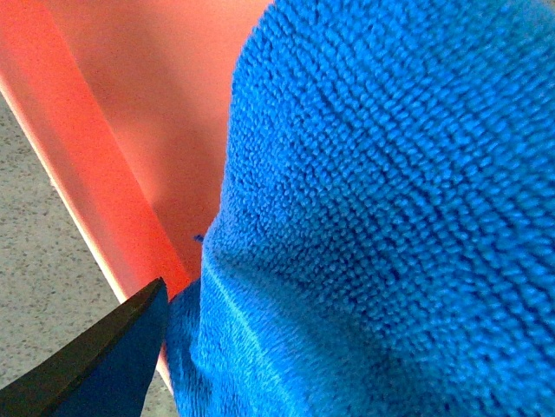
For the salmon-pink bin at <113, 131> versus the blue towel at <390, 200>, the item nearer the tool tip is the blue towel.
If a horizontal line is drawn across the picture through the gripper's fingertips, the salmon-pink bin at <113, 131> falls above it.
